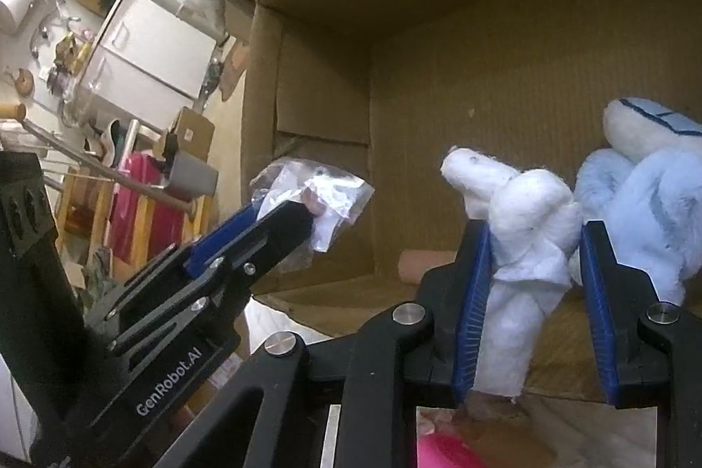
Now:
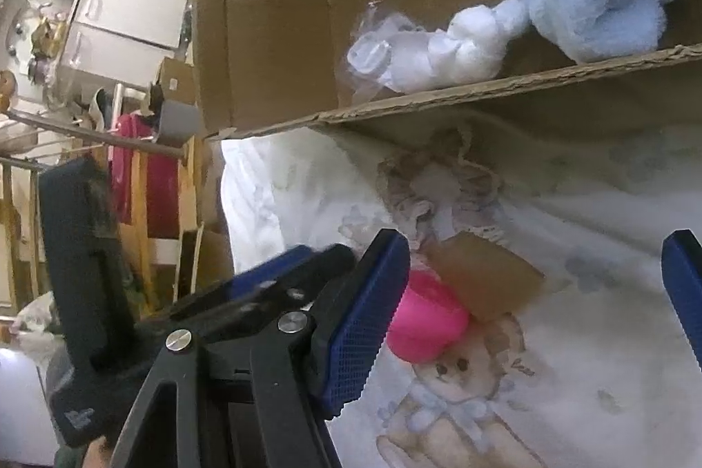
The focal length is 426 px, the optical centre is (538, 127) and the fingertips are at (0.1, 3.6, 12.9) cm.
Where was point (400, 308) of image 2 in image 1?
[428, 465]
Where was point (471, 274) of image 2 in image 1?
[494, 448]
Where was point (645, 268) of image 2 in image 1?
[642, 459]
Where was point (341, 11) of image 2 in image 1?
[379, 180]
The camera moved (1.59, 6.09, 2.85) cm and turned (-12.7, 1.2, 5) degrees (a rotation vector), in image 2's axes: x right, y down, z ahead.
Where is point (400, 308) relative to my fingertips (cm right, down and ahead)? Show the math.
Same point in image 1: (428, 465)
Lens distortion: too large to triangulate
Estimated depth: about 15.9 cm
Right of the camera: about -5.7 cm
Down from the camera: about 7.6 cm
Offset = (right, down, depth) - fingertips = (-5.7, 7.6, 15.9) - (0.1, 3.6, 12.9) = (-5.8, 4.0, 3.0) cm
Between the fingers? no
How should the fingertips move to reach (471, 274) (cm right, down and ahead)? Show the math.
Same point in image 1: (494, 448)
Lens distortion: too large to triangulate
Estimated depth: about 18.0 cm
Right of the camera: about -3.0 cm
Down from the camera: about 6.6 cm
Offset = (right, down, depth) - fingertips = (-3.0, 6.6, 18.0) - (0.1, 3.6, 12.9) = (-3.1, 3.0, 5.1) cm
Between the fingers? no
